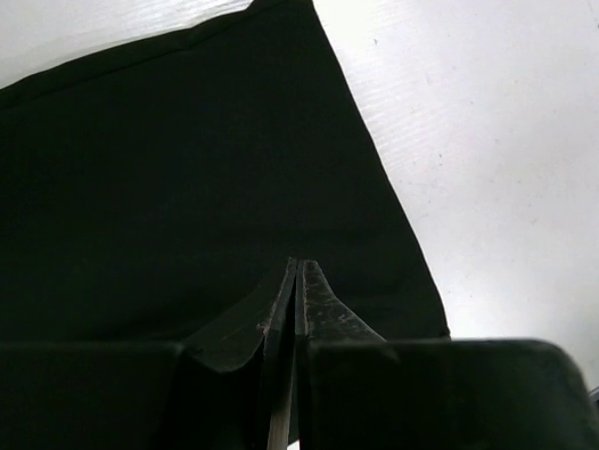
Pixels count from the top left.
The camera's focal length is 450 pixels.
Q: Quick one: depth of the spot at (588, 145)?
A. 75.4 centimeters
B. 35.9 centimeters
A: B
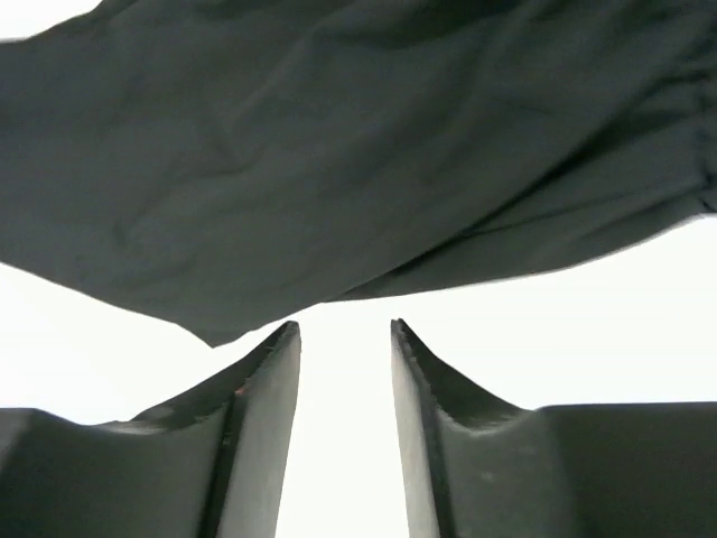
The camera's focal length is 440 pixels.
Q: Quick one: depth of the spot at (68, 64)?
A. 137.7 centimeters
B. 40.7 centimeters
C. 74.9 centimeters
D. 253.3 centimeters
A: B
